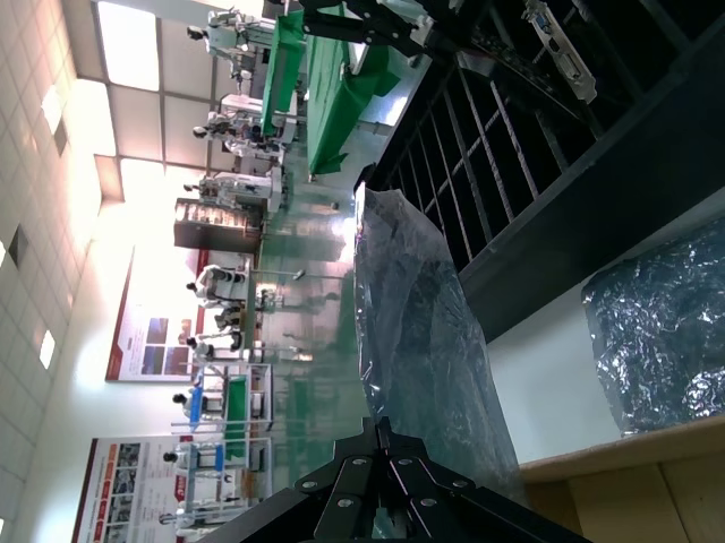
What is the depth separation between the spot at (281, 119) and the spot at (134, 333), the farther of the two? 1.77 m
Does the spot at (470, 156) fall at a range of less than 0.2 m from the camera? no
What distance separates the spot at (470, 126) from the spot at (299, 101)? 4.92 m
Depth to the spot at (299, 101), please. 5.09 m
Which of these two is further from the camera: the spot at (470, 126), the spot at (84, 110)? the spot at (84, 110)
